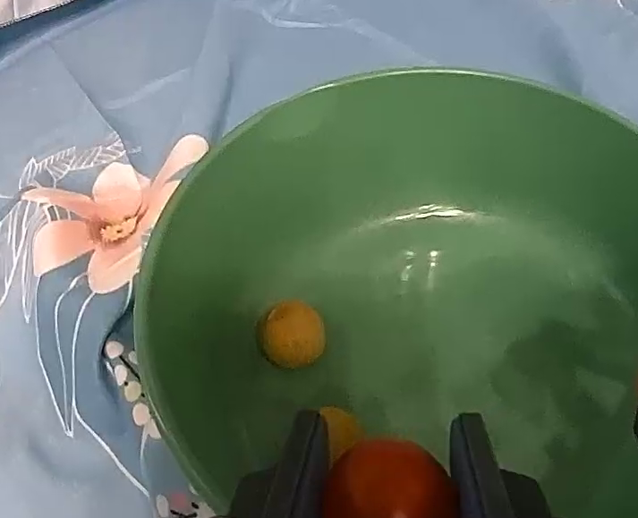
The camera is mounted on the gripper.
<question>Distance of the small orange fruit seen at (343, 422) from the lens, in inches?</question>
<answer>Approx. 7.4 in</answer>
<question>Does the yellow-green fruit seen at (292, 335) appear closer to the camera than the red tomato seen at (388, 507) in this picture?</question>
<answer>No</answer>
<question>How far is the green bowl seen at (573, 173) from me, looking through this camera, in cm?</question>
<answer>Approx. 22.2 cm</answer>
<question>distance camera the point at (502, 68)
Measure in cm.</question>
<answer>Approx. 36.5 cm</answer>
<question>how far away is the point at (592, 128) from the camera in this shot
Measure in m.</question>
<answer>Approx. 0.206 m</answer>
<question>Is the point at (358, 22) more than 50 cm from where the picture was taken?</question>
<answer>No</answer>
